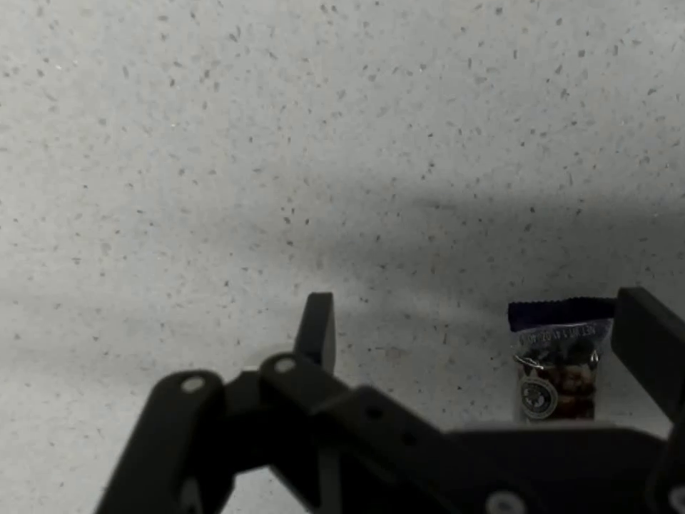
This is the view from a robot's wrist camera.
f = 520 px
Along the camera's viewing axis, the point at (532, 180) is 204 mm out.
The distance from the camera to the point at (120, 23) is 198 mm.
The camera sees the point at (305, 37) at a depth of 193 mm.
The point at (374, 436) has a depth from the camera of 84 mm.
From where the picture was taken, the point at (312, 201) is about 215 mm away.
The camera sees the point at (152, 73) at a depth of 203 mm.
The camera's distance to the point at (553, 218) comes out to 209 mm.
